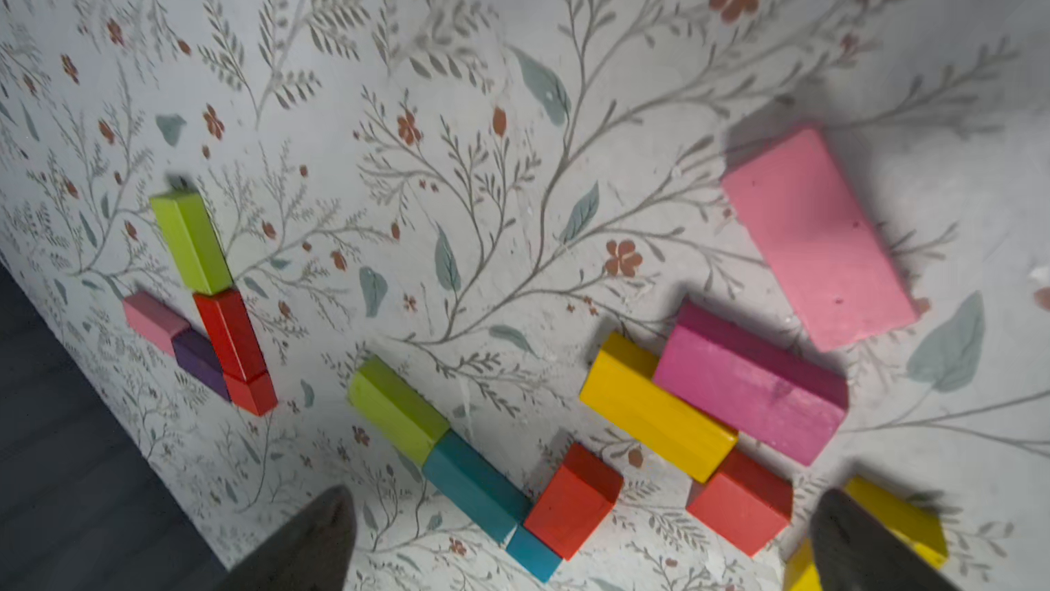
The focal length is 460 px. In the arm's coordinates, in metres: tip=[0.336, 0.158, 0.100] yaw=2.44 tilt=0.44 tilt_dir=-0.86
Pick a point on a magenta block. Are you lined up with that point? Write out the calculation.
Magenta block: pixel (720, 368)
Where the gripper would land: (689, 316)
Offset right in the image ≈ 0.014 m
Offset up in the image ≈ -0.015 m
Image right, in the arm's axes = (cos(yaw), sin(yaw)) = (cos(2.44), sin(2.44)) = (-0.764, 0.645)
Image up, in the arm's axes = (-sin(yaw), cos(yaw)) = (-0.645, -0.764)
Move = offset right * image right + offset up * image up = 0.014 * (-0.764, 0.645) + (-0.015) * (-0.645, -0.764) = (-0.001, 0.020) m
Goal = tip + move = (0.336, 0.158) + (-0.001, 0.020) = (0.335, 0.178) m
Length of the move = sqrt((-0.001)^2 + 0.020^2) = 0.02002 m
Lined up (within 0.02 m)? 0.02002 >= 0.02, so no
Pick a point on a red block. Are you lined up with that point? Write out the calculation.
Red block: pixel (574, 506)
Where the gripper would land: (689, 316)
Offset right in the image ≈ -0.045 m
Offset up in the image ≈ -0.109 m
Image right, in the arm's axes = (cos(yaw), sin(yaw)) = (cos(2.44), sin(2.44)) = (-0.764, 0.645)
Image up, in the arm's axes = (-sin(yaw), cos(yaw)) = (-0.645, -0.764)
Move = offset right * image right + offset up * image up = -0.045 * (-0.764, 0.645) + (-0.109) * (-0.645, -0.764) = (0.105, 0.054) m
Goal = tip + move = (0.336, 0.158) + (0.105, 0.054) = (0.441, 0.212) m
Length of the move = sqrt(0.105^2 + 0.054^2) = 0.118 m
Lined up (within 0.02 m)? 0.118 >= 0.02, so no
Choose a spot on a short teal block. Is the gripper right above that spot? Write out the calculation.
Short teal block: pixel (459, 471)
Where the gripper would land: (689, 316)
Offset right in the image ≈ -0.116 m
Offset up in the image ≈ -0.120 m
Image right, in the arm's axes = (cos(yaw), sin(yaw)) = (cos(2.44), sin(2.44)) = (-0.764, 0.645)
Image up, in the arm's axes = (-sin(yaw), cos(yaw)) = (-0.645, -0.764)
Move = offset right * image right + offset up * image up = -0.116 * (-0.764, 0.645) + (-0.120) * (-0.645, -0.764) = (0.166, 0.017) m
Goal = tip + move = (0.336, 0.158) + (0.166, 0.017) = (0.502, 0.175) m
Length of the move = sqrt(0.166^2 + 0.017^2) = 0.167 m
Lined up (within 0.02 m)? 0.167 >= 0.02, so no
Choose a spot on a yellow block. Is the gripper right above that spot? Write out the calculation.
Yellow block: pixel (619, 391)
Where the gripper would land: (689, 316)
Offset right in the image ≈ -0.024 m
Offset up in the image ≈ -0.037 m
Image right, in the arm's axes = (cos(yaw), sin(yaw)) = (cos(2.44), sin(2.44)) = (-0.764, 0.645)
Image up, in the arm's axes = (-sin(yaw), cos(yaw)) = (-0.645, -0.764)
Move = offset right * image right + offset up * image up = -0.024 * (-0.764, 0.645) + (-0.037) * (-0.645, -0.764) = (0.042, 0.013) m
Goal = tip + move = (0.336, 0.158) + (0.042, 0.013) = (0.378, 0.171) m
Length of the move = sqrt(0.042^2 + 0.013^2) = 0.044 m
Lined up (within 0.02 m)? 0.044 >= 0.02, so no
